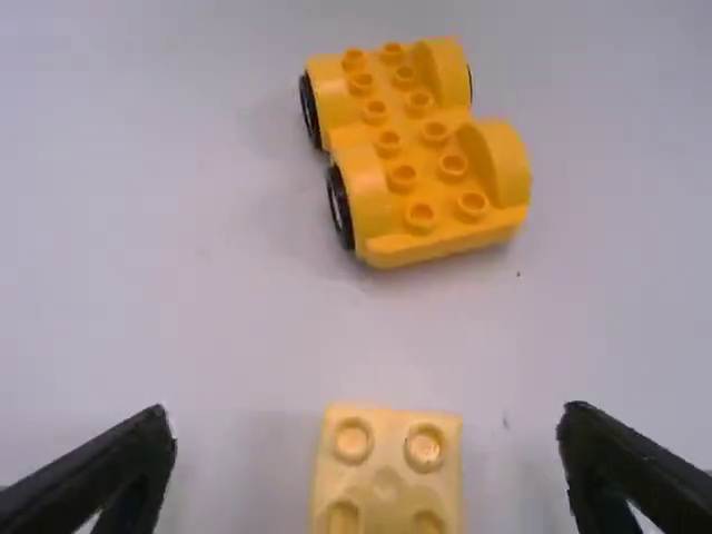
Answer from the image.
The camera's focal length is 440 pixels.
The studded block appears at a camera distance of four inches.
